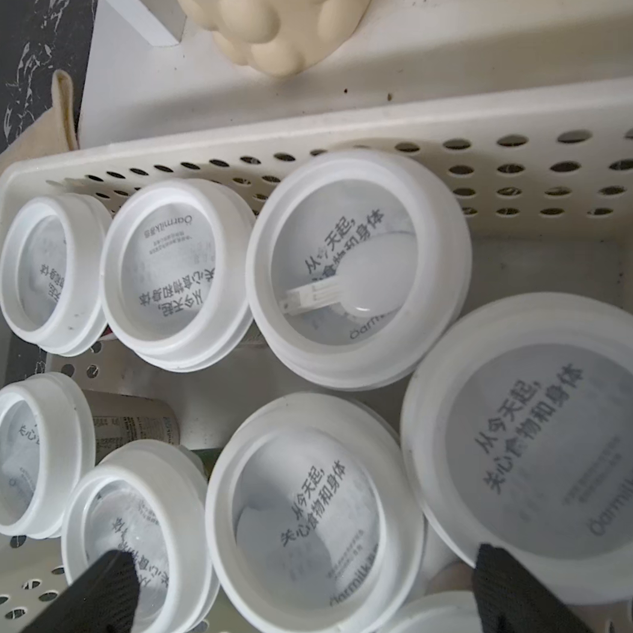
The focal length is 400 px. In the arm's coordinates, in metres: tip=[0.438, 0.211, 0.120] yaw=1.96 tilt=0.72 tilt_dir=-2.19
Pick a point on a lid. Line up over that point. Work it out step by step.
Lid: at (316, 511)
Where the gripper would land: (347, 535)
Error right in the picture ≈ -0.011 m
Error up in the picture ≈ 0.005 m
Picture right, in the arm's axes = (cos(yaw), sin(yaw)) = (cos(1.96), sin(1.96)) = (-0.379, 0.925)
Picture up, in the arm's axes = (-sin(yaw), cos(yaw)) = (-0.925, -0.379)
Move = error right × picture right + error up × picture up = -0.011 × (-0.379, 0.925) + 0.005 × (-0.925, -0.379) = (0.000, -0.012) m
Goal = tip + move = (0.438, 0.211) + (0.000, -0.012) = (0.438, 0.199) m
Length of the move = √(0.000² + (-0.012)²) = 0.012 m
Lined up already (within 0.02 m)? 0.012 < 0.02, so yes
